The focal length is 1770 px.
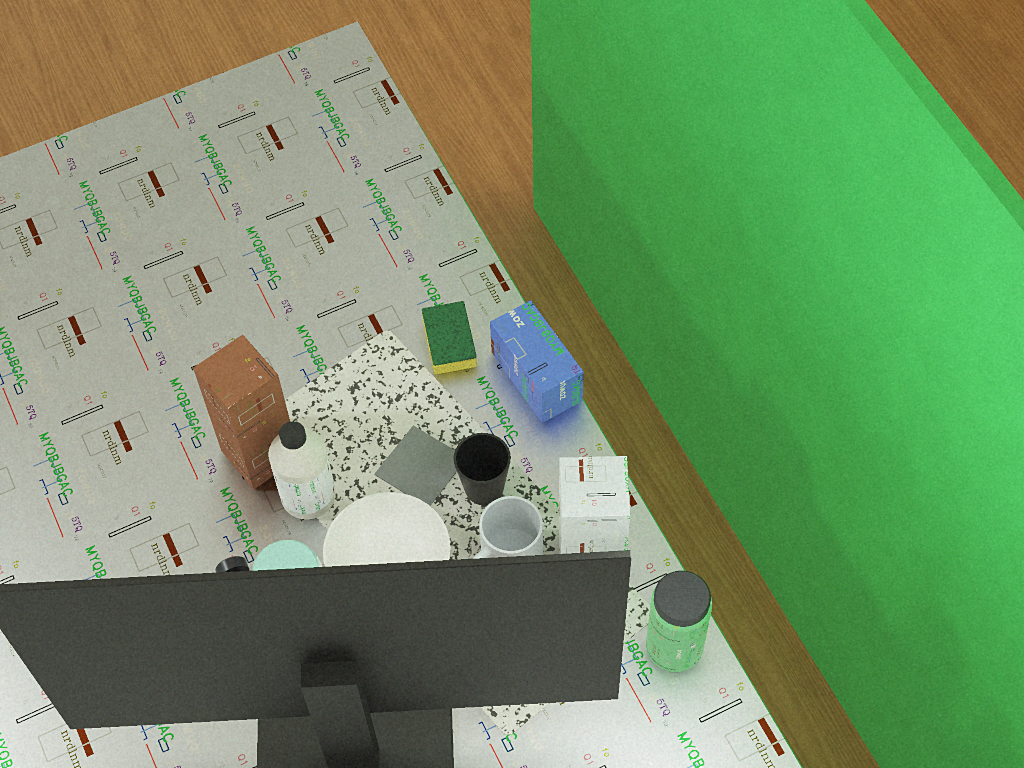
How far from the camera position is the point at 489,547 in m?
2.027

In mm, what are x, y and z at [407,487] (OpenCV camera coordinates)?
(-127, 126, 2156)

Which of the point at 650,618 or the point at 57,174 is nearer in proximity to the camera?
the point at 650,618

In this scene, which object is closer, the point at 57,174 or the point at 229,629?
the point at 229,629

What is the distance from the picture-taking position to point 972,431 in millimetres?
1893

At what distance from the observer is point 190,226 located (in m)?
2.363

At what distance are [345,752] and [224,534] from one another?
35.1cm

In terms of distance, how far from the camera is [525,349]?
2.170m

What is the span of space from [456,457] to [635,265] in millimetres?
753

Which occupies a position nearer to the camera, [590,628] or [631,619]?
[590,628]

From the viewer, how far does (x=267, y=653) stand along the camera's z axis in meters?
1.728

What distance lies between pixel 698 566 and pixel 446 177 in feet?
2.610

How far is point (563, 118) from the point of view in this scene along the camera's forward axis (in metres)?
2.783

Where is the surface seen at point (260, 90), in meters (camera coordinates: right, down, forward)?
(-0.351, -0.410, 2.478)

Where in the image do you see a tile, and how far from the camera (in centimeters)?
(419,466), 217.0 centimeters

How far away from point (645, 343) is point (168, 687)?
4.151ft

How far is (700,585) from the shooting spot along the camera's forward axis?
1.930m

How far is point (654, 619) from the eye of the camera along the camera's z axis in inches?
76.43
